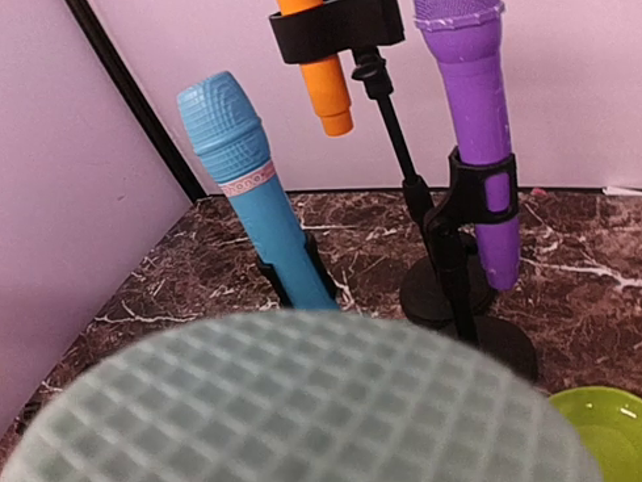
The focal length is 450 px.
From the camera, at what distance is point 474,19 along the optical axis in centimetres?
19.2

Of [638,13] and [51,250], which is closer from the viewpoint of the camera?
[638,13]

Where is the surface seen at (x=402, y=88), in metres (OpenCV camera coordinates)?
(0.108, -0.204, 0.572)

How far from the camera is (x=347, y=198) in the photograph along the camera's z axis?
2.322ft

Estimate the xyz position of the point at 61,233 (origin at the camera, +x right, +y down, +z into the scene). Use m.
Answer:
(-0.501, -0.016, 0.768)

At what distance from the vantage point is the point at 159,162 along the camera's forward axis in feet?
3.10

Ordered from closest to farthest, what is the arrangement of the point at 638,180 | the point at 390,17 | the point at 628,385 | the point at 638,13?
the point at 390,17 → the point at 628,385 → the point at 638,13 → the point at 638,180

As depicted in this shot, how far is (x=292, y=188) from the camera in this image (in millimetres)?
838

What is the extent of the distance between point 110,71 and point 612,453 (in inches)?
39.39

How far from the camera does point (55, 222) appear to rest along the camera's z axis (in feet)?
2.49

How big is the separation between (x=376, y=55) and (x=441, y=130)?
29.5 cm

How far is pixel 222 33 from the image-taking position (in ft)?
2.13

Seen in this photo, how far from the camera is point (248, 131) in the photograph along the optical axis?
0.25 meters

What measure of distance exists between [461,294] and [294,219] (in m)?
0.14

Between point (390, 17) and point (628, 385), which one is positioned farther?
point (628, 385)

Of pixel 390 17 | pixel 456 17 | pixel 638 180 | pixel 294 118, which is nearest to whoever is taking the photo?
pixel 456 17

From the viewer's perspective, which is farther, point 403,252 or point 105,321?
point 105,321

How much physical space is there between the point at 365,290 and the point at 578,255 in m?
0.25

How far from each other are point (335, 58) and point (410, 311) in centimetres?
27.2

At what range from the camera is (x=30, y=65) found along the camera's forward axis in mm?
686

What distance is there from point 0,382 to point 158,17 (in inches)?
28.24

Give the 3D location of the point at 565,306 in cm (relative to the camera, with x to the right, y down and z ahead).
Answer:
(24.1, 6.5, 39.6)

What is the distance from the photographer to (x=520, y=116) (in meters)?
0.51
